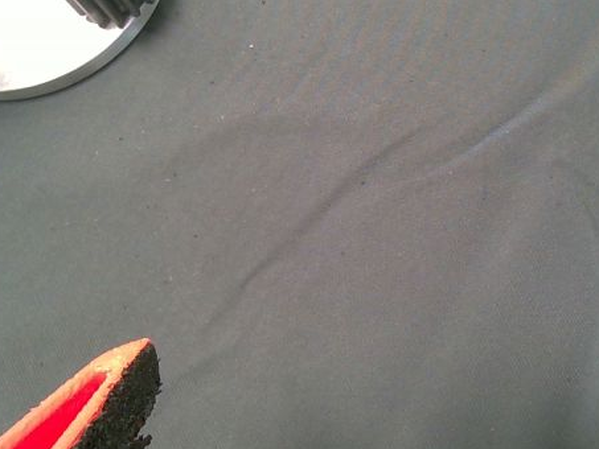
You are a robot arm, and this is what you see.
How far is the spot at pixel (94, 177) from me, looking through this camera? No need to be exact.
8 inches

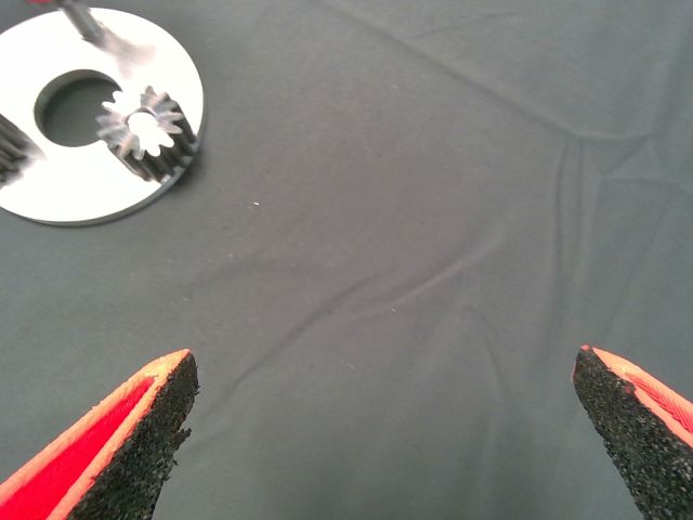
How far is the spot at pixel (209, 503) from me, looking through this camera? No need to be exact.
8 inches

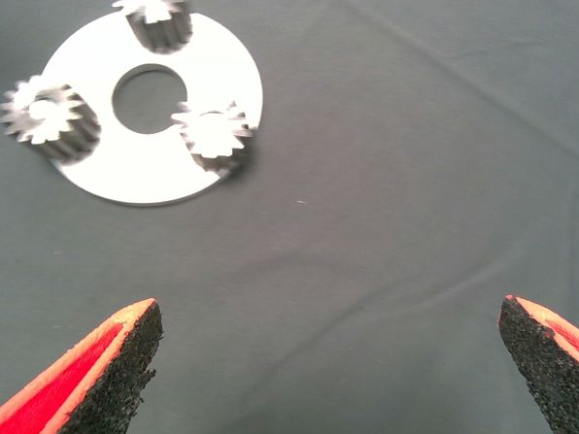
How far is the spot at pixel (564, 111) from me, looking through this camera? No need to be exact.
10 inches

